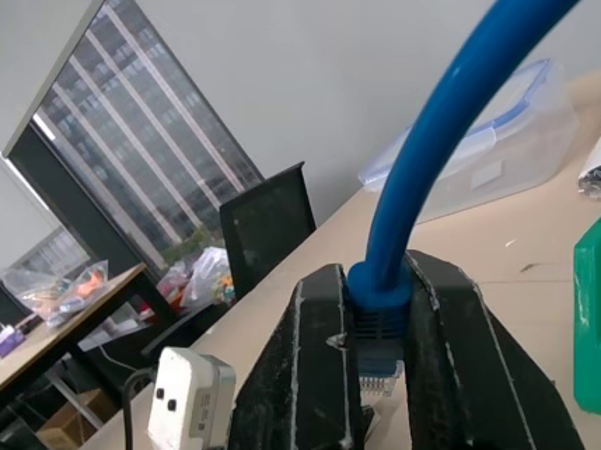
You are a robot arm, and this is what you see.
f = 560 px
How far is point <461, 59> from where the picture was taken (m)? 0.060
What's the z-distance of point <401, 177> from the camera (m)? 0.067
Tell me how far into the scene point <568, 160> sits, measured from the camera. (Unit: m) 0.469
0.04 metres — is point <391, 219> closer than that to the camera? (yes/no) No.
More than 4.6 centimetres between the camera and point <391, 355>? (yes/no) Yes.
